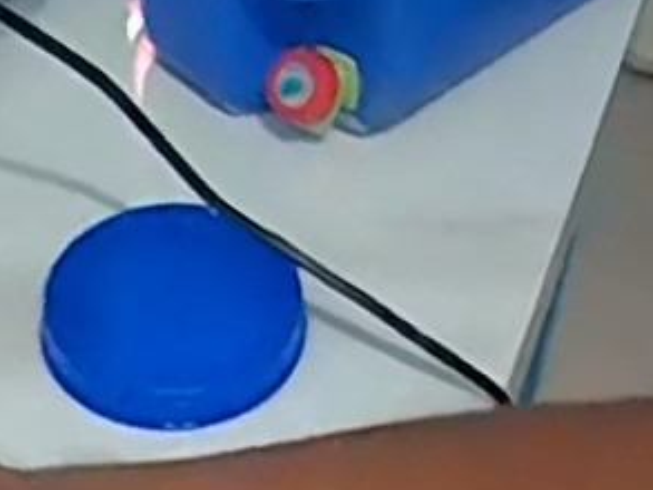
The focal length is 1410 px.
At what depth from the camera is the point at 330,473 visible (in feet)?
1.214

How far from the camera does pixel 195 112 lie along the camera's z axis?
30.75 inches

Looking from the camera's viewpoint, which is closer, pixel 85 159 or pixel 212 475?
pixel 212 475

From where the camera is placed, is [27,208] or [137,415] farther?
[27,208]

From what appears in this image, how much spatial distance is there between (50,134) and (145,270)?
14.0cm

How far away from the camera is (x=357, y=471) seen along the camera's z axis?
0.372 meters

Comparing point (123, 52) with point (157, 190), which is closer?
point (157, 190)

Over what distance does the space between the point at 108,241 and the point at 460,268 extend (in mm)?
199

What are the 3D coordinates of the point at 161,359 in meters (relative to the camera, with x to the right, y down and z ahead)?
(-0.073, 0.051, 0.632)

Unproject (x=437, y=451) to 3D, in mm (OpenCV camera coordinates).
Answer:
(30, 55, 378)

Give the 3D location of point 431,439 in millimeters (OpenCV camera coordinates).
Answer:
(28, 52, 381)

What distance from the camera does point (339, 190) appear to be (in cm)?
76.6

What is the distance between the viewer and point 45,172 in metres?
0.745

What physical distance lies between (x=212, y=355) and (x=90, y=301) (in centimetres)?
6.4

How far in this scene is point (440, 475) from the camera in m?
0.372

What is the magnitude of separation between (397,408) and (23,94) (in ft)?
0.842

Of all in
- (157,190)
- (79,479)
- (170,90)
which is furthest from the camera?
(170,90)

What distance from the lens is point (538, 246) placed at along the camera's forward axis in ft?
2.403

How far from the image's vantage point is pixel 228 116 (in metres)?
0.770

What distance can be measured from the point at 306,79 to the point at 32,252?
0.171 metres

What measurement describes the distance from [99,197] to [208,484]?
38.5 centimetres

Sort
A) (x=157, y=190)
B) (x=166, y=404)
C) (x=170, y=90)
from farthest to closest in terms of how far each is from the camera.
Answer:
(x=170, y=90) > (x=157, y=190) > (x=166, y=404)

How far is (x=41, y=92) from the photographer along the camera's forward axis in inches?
29.13
